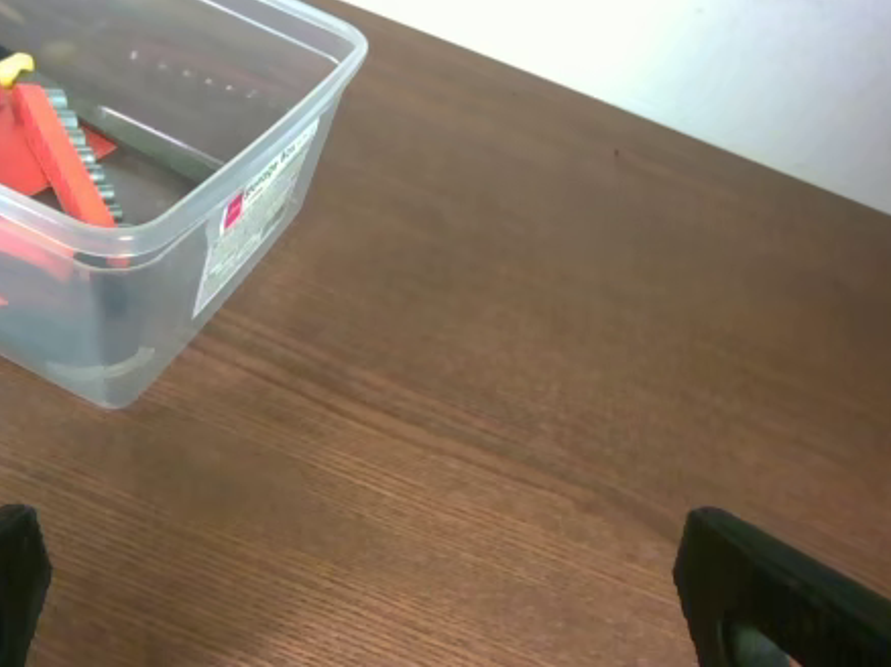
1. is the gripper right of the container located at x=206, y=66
Yes
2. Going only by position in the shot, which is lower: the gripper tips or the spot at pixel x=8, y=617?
The spot at pixel x=8, y=617
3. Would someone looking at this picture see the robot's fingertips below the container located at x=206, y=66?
Yes
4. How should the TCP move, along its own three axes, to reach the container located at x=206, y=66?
81 mm to the left, 40 mm up, 284 mm forward
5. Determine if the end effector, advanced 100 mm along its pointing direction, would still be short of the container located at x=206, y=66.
Yes
